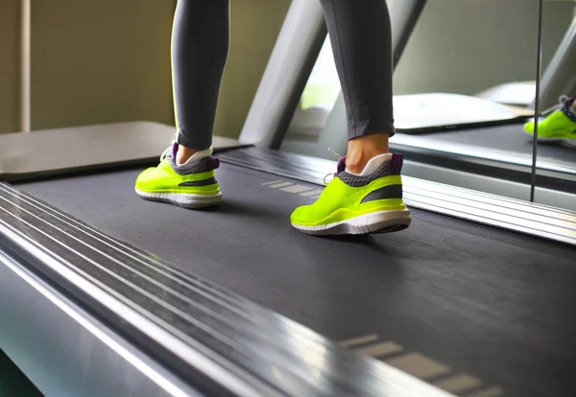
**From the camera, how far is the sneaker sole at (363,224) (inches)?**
63.5 inches

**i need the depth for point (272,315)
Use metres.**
1.360 metres

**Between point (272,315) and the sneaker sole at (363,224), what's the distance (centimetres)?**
31.9 centimetres

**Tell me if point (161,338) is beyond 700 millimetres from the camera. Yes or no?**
yes

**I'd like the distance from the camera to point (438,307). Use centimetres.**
140.1 centimetres

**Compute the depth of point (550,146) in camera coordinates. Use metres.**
2.201 metres

